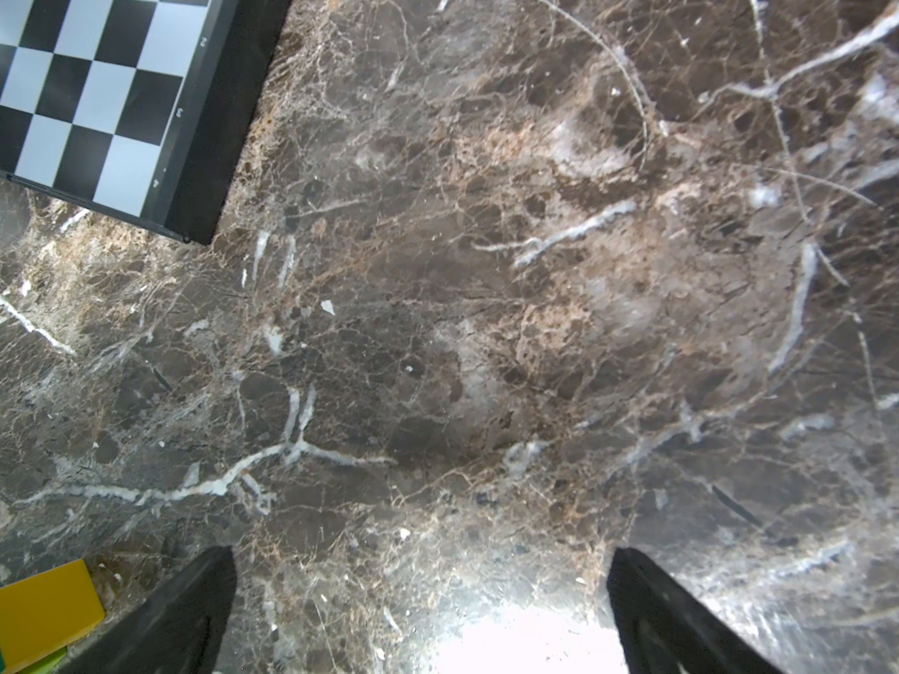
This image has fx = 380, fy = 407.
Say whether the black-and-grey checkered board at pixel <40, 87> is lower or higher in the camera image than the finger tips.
In the camera image, the black-and-grey checkered board at pixel <40, 87> appears higher than the finger tips.
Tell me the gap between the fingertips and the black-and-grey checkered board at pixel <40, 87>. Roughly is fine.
Something like 29 cm.
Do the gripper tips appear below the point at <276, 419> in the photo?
Yes.
